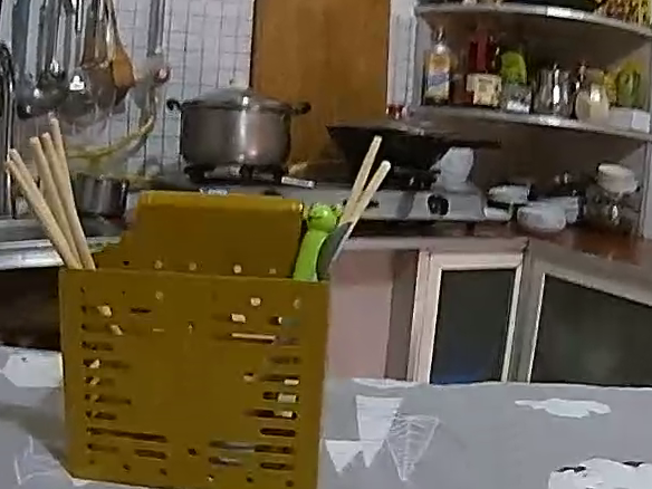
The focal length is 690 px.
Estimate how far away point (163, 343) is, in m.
0.371
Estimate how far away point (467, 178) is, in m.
2.020
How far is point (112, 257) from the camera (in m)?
0.426
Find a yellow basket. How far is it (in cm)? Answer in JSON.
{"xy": [191, 377], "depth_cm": 37.6}
